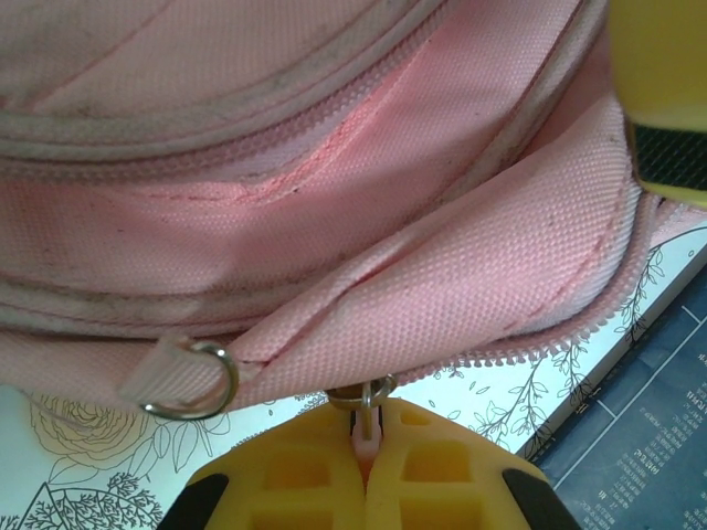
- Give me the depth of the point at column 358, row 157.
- 0.103 meters.
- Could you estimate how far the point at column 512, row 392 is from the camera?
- 0.162 meters.
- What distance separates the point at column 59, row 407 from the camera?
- 0.143 meters.
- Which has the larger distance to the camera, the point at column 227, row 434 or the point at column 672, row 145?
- The point at column 227, row 434.
